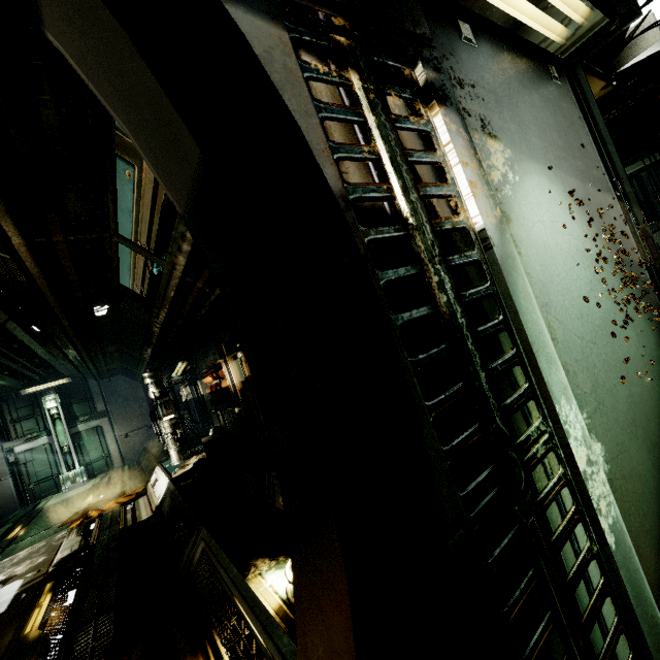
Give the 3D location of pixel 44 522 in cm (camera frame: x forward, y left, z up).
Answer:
(916, 791, -534)

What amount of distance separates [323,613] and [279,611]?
1786 mm

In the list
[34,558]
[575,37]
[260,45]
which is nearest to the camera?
[260,45]

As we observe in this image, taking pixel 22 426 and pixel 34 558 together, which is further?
pixel 22 426

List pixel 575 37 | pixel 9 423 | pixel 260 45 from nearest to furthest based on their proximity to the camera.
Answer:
pixel 260 45 < pixel 575 37 < pixel 9 423

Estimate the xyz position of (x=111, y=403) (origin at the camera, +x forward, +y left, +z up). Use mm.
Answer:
(15352, 10146, -3430)

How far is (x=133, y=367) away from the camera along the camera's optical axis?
40.9ft

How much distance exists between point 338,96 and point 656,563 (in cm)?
209

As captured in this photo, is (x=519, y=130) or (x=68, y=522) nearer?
(x=519, y=130)

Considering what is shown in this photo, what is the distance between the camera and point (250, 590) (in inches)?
93.5

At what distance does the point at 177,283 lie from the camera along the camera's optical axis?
4555mm

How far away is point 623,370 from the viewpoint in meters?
1.59

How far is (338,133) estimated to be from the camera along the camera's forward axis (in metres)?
0.94

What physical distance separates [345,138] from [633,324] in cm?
190

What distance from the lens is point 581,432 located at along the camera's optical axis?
119 centimetres

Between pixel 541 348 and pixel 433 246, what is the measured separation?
56cm

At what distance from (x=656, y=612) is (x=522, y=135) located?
2012mm

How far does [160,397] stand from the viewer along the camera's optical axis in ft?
25.8

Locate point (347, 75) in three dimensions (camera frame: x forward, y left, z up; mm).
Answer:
(1016, -52, 782)

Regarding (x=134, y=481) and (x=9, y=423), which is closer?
(x=134, y=481)

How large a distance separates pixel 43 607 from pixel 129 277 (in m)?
5.63

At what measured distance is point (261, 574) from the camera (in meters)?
2.47

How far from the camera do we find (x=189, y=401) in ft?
43.4
